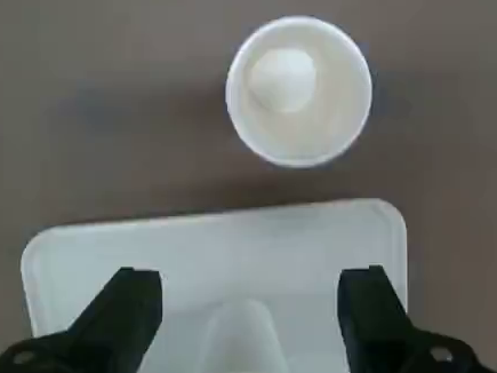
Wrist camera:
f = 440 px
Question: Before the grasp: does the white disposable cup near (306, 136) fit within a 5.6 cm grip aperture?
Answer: no

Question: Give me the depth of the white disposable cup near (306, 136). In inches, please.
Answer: 10.9 in

